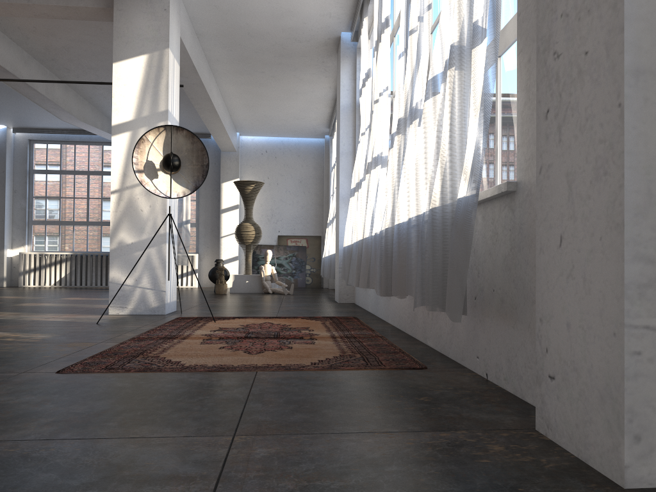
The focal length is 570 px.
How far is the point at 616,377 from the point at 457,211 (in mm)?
1229

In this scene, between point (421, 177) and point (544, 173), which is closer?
point (544, 173)

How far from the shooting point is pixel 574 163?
1560mm

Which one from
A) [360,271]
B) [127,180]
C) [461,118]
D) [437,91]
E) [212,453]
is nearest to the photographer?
[212,453]

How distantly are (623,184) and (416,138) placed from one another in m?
2.78

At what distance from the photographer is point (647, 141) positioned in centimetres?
133

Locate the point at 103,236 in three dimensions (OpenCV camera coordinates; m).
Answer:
(-6.40, -0.57, 14.59)

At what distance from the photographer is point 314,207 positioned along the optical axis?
49.8 feet

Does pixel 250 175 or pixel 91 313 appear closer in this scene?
pixel 91 313

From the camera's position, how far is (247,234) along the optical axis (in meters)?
11.7

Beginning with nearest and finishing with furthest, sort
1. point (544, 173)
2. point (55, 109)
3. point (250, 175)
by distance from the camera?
point (544, 173) < point (55, 109) < point (250, 175)

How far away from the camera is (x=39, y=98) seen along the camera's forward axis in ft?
32.9

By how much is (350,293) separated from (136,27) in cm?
440

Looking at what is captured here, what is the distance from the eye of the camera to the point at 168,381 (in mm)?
2510

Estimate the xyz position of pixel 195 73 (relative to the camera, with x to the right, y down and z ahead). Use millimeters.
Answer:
(-2386, -2819, 8642)

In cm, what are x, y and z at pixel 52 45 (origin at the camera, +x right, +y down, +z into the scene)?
(-470, -333, 889)

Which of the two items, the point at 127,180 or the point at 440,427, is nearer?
the point at 440,427

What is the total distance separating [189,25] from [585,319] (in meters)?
7.77

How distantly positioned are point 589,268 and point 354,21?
23.2 feet

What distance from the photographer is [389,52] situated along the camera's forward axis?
5465 mm

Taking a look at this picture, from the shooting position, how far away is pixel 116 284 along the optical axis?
604cm

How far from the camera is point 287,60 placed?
9.45 metres

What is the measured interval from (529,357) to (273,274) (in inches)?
382
